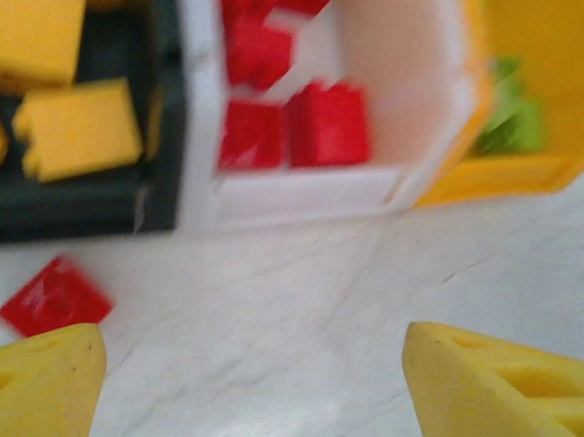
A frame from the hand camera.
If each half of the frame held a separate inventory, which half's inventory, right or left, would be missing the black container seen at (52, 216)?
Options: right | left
right
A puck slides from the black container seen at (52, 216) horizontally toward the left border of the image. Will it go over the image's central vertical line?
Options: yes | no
no
